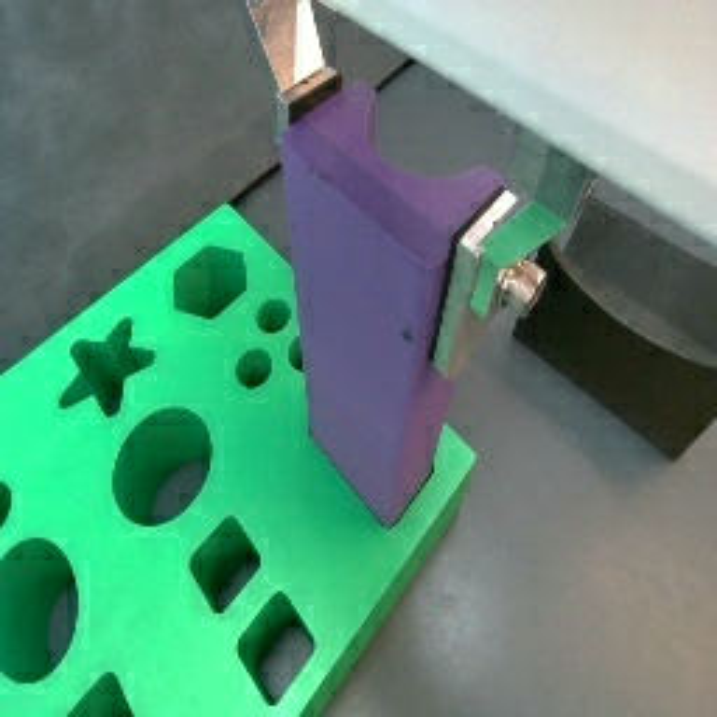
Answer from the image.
(1) Can you tell how far the spot at (225, 533) is from the camera?
Solution: 22.3 cm.
(2) dist the spot at (253, 351) to the spot at (225, 533)?
Solution: 8.2 cm.
(3) What's the range from the camera to the spot at (253, 351)?
Solution: 26.4 cm.
